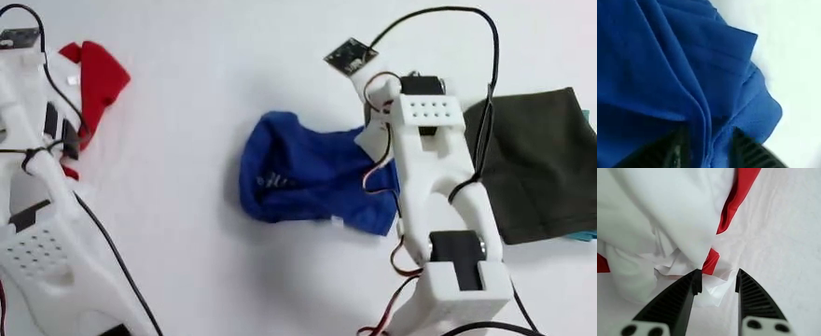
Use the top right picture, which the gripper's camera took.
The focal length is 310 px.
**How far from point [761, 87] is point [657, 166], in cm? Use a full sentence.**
Point [657, 166] and point [761, 87] are 6.9 centimetres apart.

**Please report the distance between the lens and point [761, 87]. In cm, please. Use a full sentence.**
Measured from the camera, point [761, 87] is 15.2 centimetres away.

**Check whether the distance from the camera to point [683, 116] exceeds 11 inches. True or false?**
False.

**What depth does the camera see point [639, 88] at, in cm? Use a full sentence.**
Point [639, 88] lies at roughly 14.1 centimetres from the camera.

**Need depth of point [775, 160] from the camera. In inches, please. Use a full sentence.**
In camera coordinates, point [775, 160] has a depth of 4.3 inches.

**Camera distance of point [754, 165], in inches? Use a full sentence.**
The range from the camera to point [754, 165] is 4.2 inches.

